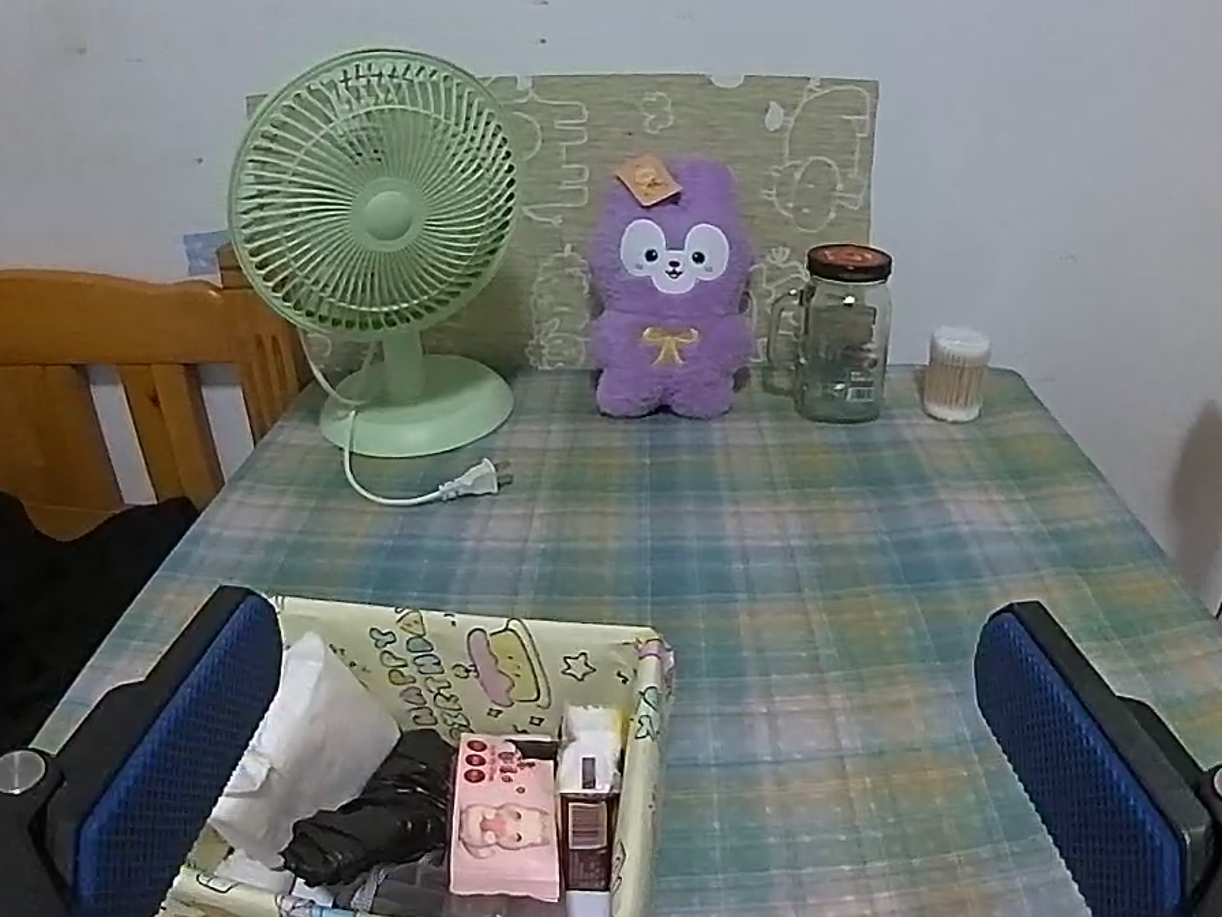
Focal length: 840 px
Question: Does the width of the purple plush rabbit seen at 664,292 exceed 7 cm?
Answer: Yes

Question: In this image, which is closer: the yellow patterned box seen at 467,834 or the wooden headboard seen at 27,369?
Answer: The yellow patterned box

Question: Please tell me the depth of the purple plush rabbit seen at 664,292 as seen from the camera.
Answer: 69.1 cm

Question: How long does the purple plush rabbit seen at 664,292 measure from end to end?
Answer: 22.4 cm

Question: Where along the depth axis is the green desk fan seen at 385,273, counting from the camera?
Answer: 57.2 cm

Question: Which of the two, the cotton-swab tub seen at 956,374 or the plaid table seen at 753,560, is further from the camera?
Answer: The cotton-swab tub

